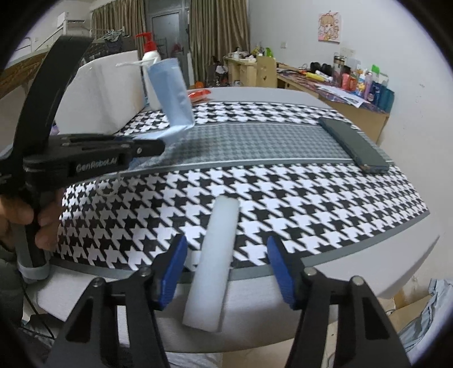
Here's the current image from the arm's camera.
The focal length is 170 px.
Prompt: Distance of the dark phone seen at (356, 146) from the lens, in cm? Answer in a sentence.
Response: Relative to the camera, the dark phone seen at (356, 146) sits at a depth of 21.8 cm.

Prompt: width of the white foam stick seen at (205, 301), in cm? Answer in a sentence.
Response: The physical width of the white foam stick seen at (205, 301) comes out to 2.1 cm.

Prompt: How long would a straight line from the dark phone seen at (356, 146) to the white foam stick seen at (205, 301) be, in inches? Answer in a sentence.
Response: The distance of the dark phone seen at (356, 146) from the white foam stick seen at (205, 301) is about 11.6 in.

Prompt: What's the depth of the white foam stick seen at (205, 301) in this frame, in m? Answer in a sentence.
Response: In camera coordinates, the white foam stick seen at (205, 301) has a depth of 0.094 m.

